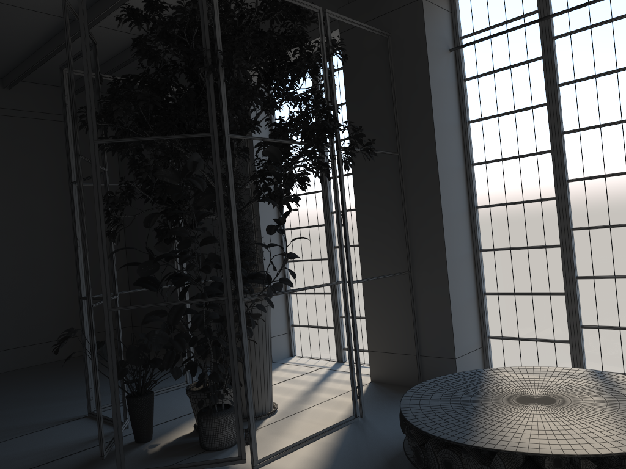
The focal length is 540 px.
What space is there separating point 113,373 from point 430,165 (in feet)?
10.4

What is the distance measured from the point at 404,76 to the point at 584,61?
153 centimetres

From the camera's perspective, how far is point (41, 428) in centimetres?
496

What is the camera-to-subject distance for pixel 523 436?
284 cm

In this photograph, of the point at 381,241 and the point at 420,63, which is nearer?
the point at 420,63

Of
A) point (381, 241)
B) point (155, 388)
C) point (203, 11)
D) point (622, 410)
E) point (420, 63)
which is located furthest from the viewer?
point (155, 388)

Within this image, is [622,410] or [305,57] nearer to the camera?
[622,410]

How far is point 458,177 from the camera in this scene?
5.19m

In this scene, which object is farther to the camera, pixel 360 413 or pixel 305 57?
pixel 305 57

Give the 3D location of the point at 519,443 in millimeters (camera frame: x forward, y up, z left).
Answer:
(2747, -1061, -1046)

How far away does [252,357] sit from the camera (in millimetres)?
4658

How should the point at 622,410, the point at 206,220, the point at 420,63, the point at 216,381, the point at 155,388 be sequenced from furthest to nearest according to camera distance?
the point at 206,220
the point at 155,388
the point at 420,63
the point at 216,381
the point at 622,410

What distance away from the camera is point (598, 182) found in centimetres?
454

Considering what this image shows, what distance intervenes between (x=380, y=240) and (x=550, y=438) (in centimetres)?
285

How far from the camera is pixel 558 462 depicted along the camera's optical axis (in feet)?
8.78

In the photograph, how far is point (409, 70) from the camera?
508 cm

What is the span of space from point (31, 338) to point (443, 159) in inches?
262

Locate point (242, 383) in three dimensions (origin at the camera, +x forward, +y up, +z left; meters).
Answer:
(4.66, -1.28, 0.61)

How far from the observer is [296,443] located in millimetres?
3928

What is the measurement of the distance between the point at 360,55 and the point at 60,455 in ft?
14.6

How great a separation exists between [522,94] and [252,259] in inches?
113

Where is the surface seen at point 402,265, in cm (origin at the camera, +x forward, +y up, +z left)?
(524, -30, -87)

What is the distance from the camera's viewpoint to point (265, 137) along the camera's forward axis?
7.10m
